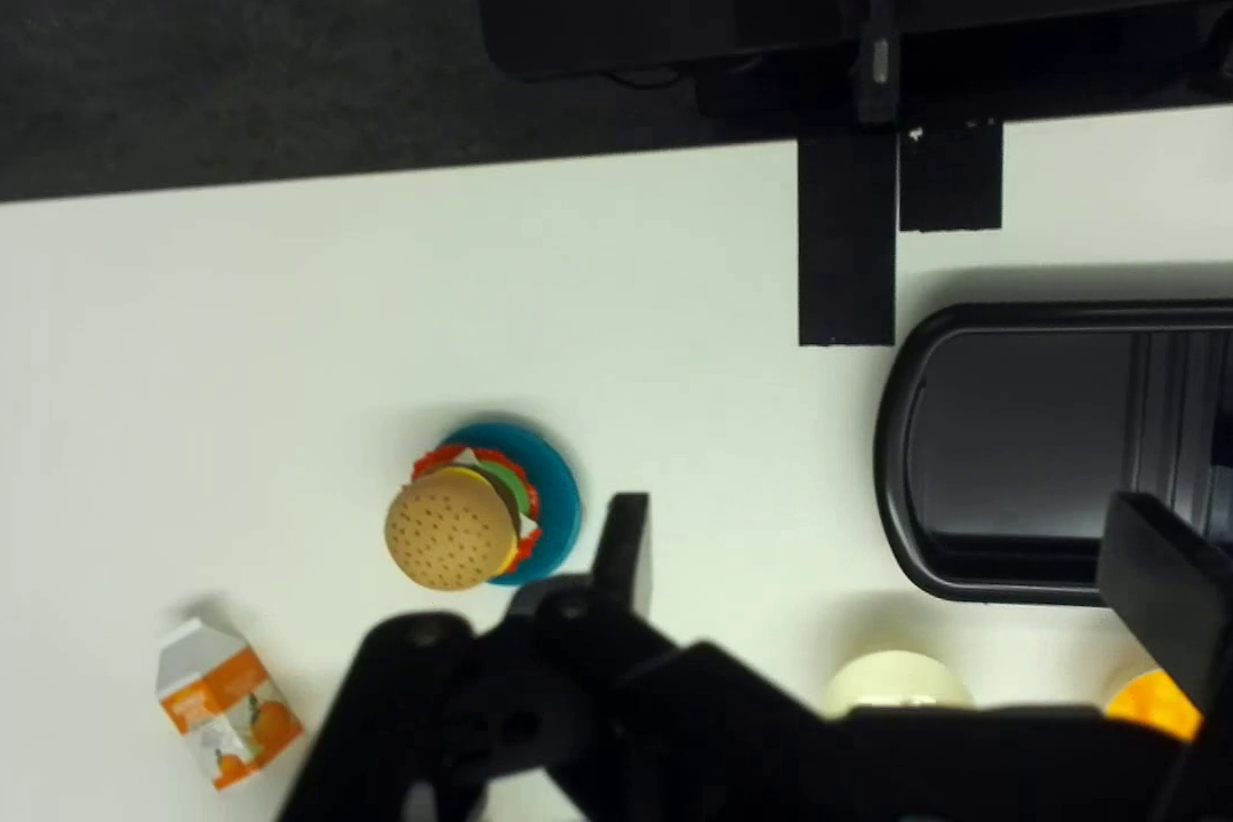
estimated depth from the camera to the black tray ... 437 millimetres
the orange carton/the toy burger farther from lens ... the orange carton
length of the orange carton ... 111 millimetres
